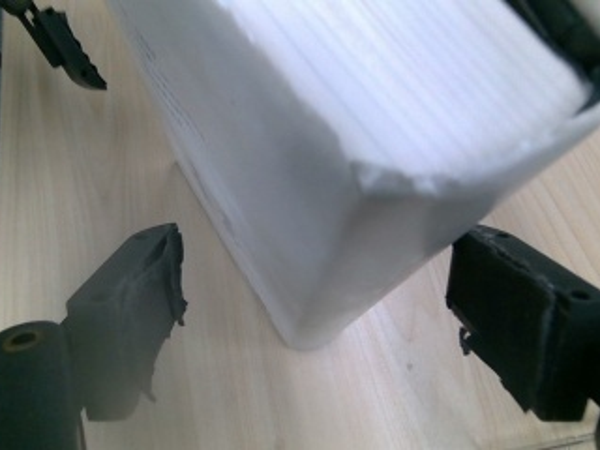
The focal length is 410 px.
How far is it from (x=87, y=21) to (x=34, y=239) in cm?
18.8

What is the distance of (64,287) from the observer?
241mm

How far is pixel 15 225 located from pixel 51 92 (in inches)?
4.21

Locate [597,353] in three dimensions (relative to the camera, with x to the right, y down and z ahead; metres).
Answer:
(0.050, 0.022, 0.070)

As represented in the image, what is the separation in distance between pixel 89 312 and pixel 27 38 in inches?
13.68

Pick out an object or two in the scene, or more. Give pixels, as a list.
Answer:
- book (330, 188)

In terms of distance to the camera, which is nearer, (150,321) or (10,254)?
(150,321)

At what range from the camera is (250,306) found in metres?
0.25

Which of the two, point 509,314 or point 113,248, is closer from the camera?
point 509,314

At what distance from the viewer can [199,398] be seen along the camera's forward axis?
225mm

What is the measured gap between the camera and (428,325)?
9.81 inches

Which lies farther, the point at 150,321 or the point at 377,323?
the point at 377,323

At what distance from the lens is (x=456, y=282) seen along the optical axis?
0.316ft

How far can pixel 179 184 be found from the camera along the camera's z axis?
27.3cm

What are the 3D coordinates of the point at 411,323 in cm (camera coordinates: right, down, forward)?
(6.7, 5.9, 24.9)

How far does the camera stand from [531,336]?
0.07 meters

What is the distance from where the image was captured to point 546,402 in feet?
0.24

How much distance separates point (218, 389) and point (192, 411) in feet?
0.06
